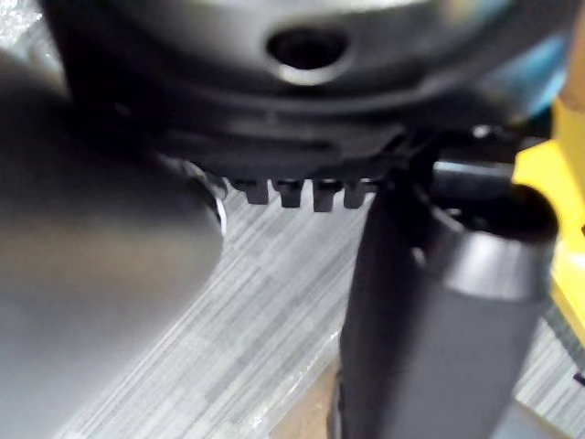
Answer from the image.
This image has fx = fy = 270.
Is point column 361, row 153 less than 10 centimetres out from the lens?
Yep
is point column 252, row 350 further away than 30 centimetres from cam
Yep
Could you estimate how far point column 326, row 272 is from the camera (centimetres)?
Around 80.1 centimetres
